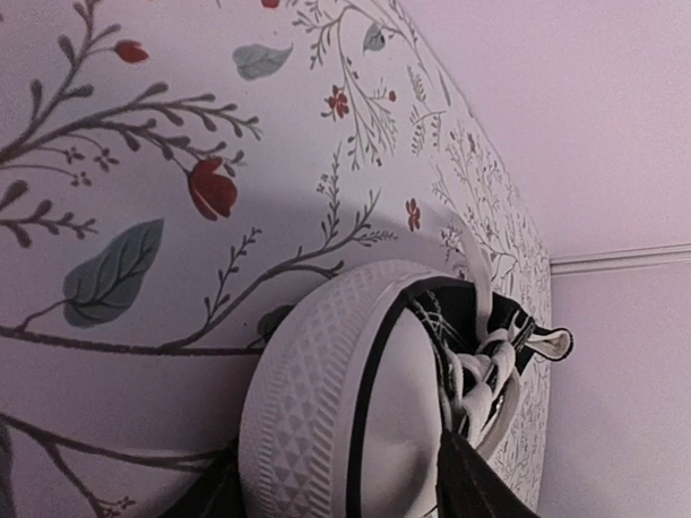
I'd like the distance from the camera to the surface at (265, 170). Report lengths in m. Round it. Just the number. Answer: 0.11
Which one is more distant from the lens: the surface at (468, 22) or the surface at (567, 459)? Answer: surface at (567, 459)
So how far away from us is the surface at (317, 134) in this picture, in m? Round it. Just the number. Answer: 0.13
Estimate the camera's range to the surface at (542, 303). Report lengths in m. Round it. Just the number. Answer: 0.55
